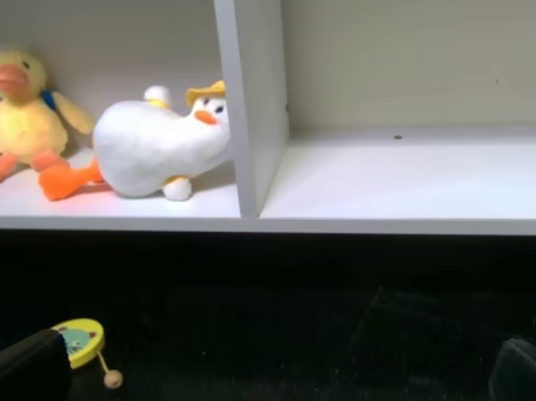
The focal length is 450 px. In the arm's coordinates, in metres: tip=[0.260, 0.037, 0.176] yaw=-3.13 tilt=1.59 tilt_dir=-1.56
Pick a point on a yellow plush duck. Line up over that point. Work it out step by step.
Yellow plush duck: pixel (30, 131)
Where the gripper would land: below the picture
Gap right in the picture ≈ -0.248 m
Gap up in the picture ≈ 0.326 m
Picture right, in the arm's axes = (cos(yaw), sin(yaw)) = (cos(-3.13), sin(-3.13)) = (-1.000, -0.012)
Picture up, in the arm's axes = (-sin(yaw), cos(yaw)) = (0.012, -1.000)
Move = gap right · picture right + gap up · picture up = -0.248 · (-1.000, -0.012) + 0.326 · (0.012, -1.000) = (0.252, -0.323) m
Target = tip + move = (0.260, 0.037) + (0.252, -0.323) = (0.512, -0.286) m
Distance to move = √(0.252² + (-0.323)²) = 0.410 m
Lined up already (within 0.02 m)? 0.410 ≥ 0.02, so no
